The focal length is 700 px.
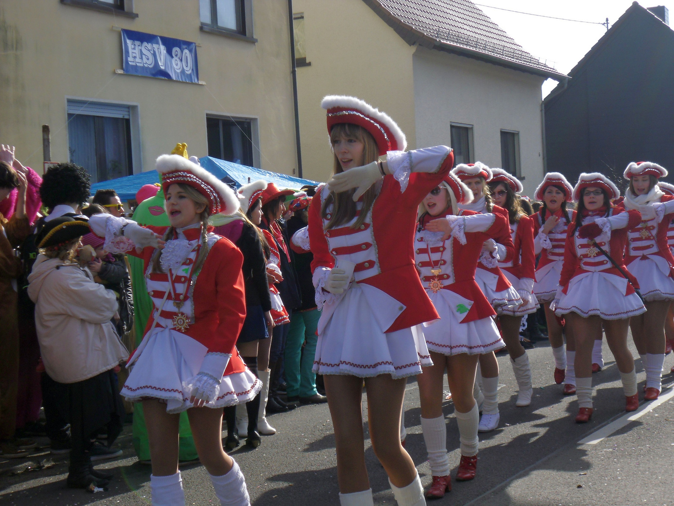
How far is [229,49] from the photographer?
492 inches

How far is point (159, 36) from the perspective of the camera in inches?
439

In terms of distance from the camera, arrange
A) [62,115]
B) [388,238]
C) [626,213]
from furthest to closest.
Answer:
[62,115] > [626,213] > [388,238]

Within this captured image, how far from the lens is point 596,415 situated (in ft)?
20.1

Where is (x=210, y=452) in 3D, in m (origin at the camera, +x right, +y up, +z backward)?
(-0.59, -0.94, -3.31)

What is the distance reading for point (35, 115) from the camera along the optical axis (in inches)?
377

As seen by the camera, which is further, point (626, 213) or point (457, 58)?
point (457, 58)

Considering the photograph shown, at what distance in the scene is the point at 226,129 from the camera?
1277 cm

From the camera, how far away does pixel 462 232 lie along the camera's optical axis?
4430mm

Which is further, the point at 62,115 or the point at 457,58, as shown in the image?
the point at 457,58

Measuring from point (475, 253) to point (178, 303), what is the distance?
6.94 ft

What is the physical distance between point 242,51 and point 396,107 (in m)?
5.12

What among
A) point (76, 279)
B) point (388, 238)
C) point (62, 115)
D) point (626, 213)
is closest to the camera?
point (388, 238)

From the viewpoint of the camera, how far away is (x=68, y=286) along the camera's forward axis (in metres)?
4.84

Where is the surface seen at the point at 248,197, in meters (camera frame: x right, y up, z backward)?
(-0.78, 0.50, -6.25)

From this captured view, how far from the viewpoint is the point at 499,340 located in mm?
4605

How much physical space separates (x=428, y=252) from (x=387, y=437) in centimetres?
178

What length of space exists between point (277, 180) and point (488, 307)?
5.60 metres

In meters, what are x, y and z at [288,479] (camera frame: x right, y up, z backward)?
(-0.34, -1.56, -4.84)

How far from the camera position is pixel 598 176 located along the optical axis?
627 cm

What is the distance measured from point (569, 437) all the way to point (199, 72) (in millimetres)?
8910

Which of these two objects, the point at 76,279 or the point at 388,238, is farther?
the point at 76,279

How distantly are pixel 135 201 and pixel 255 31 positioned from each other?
18.1 feet
